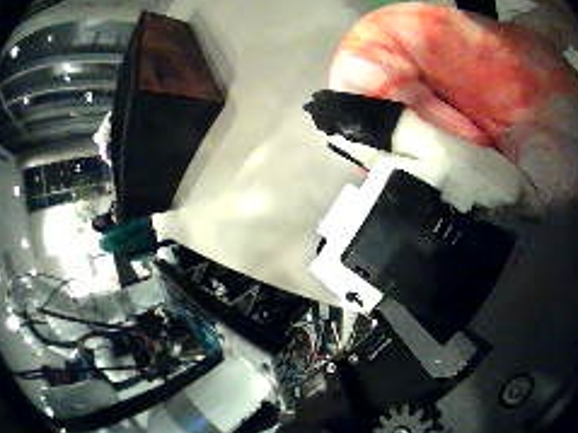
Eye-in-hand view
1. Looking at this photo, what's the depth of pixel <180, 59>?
8.0 in
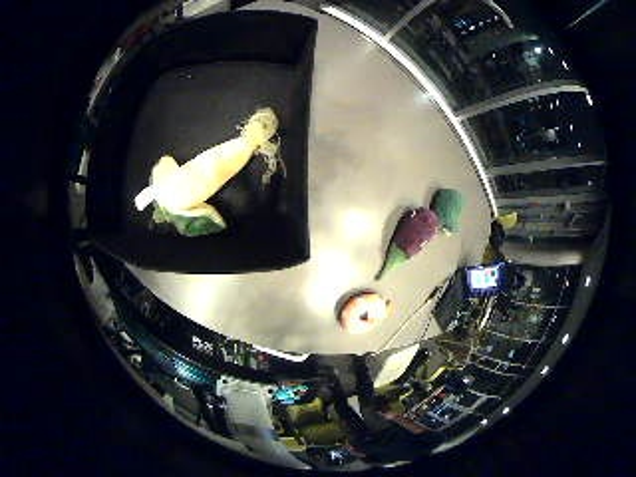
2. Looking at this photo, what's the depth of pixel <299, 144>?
6.5 in
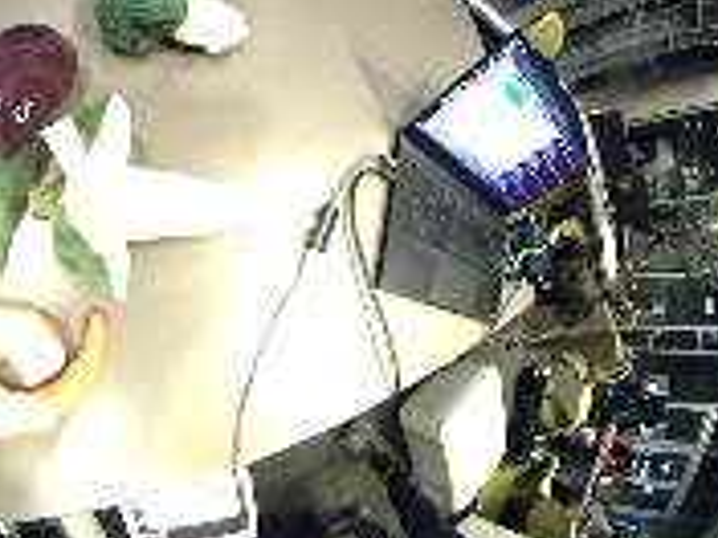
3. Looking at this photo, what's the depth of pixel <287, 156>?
13.6 in
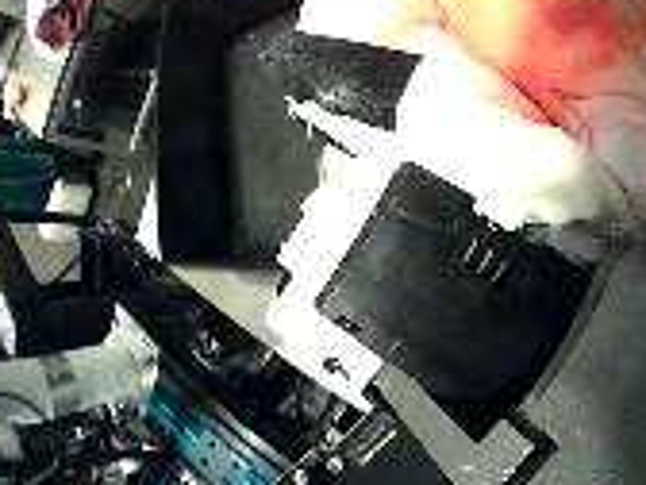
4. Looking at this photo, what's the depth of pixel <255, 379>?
30.1 in
